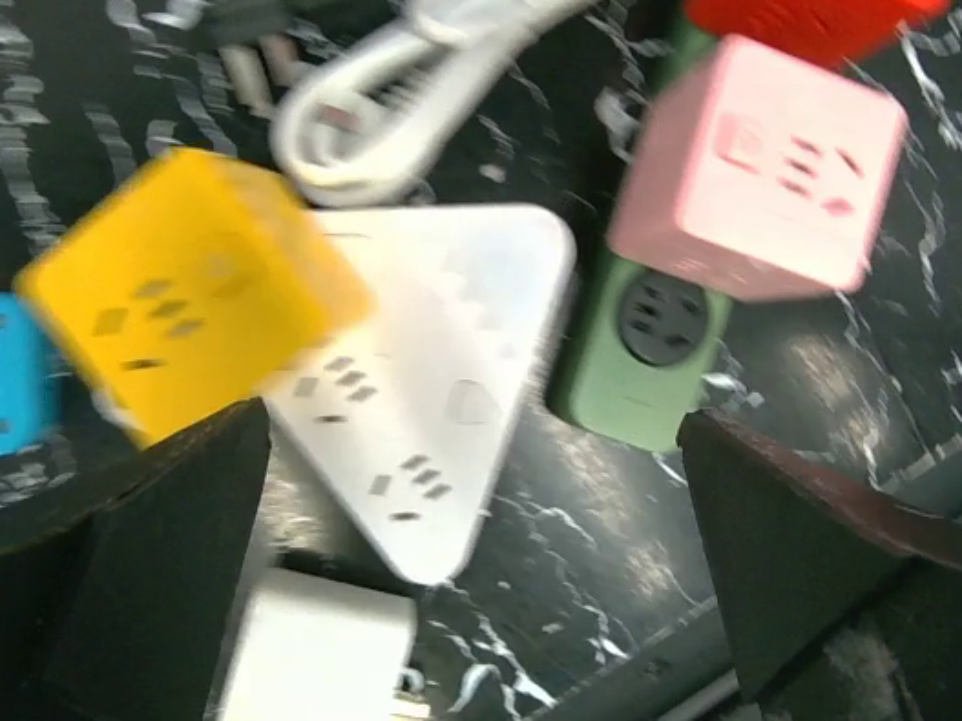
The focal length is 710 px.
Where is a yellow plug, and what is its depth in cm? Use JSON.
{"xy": [198, 278], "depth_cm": 17.6}
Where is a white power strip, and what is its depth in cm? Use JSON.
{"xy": [400, 411], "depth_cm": 23.9}
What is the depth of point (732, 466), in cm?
12.0
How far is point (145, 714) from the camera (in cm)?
9.6
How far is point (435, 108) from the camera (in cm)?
23.9
